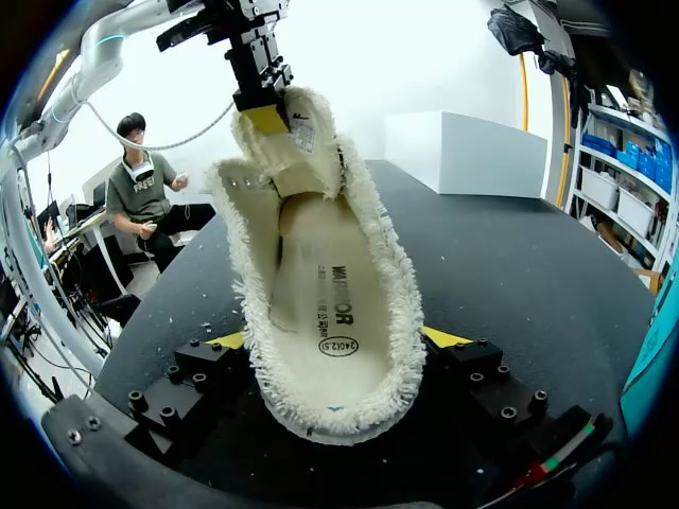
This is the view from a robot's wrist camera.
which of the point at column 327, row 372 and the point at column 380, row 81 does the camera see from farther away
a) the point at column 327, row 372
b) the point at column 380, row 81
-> b)
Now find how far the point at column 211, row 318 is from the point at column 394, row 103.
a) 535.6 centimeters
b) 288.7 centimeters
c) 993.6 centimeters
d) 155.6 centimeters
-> d)
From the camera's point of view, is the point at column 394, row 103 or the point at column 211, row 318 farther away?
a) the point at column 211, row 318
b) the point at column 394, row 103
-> b)
